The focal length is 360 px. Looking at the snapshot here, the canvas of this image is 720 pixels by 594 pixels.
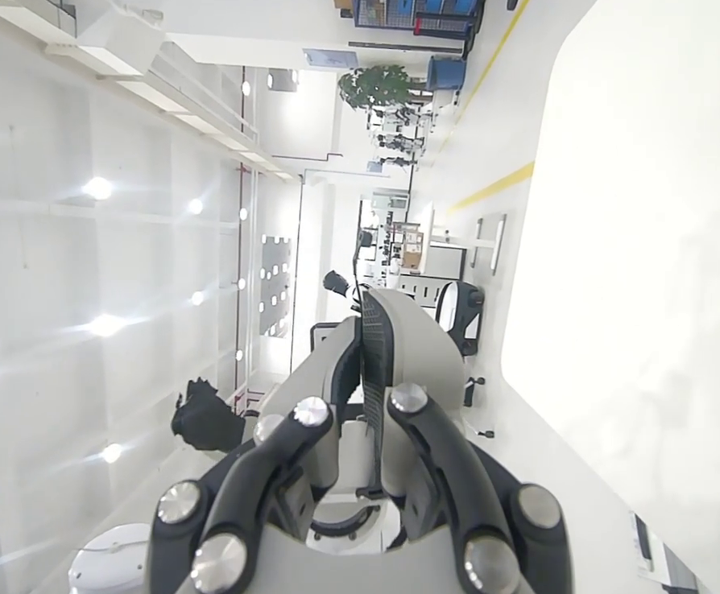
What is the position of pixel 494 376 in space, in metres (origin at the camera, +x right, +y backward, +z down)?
(1.002, -2.630, 0.595)

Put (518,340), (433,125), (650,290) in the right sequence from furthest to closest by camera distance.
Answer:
(433,125) → (518,340) → (650,290)

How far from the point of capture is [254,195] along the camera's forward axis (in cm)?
748.1

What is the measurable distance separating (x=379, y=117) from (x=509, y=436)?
19.761 ft

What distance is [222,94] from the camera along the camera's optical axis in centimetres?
621.6

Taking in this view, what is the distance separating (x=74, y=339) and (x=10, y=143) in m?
2.09

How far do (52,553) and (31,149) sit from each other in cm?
445.4

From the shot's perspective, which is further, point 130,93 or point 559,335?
point 130,93

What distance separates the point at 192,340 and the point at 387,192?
4596 millimetres

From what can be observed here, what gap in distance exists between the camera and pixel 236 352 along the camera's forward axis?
7.31 metres

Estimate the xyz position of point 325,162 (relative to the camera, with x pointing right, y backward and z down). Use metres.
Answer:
(-0.692, -7.438, -2.714)

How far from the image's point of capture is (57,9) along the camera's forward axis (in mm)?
3721

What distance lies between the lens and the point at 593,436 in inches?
15.31

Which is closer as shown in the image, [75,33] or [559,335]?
[559,335]

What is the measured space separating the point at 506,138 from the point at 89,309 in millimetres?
4916

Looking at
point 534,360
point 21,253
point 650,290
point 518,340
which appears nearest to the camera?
point 650,290

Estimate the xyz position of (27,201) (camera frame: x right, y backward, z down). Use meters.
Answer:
(-3.423, -3.765, -0.972)

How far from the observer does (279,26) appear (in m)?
4.65

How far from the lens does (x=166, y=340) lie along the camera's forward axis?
550.7 cm

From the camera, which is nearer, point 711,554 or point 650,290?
point 711,554

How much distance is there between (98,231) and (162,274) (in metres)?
1.10

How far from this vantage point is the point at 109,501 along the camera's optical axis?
15.177 feet

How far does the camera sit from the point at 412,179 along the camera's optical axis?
7.06 m
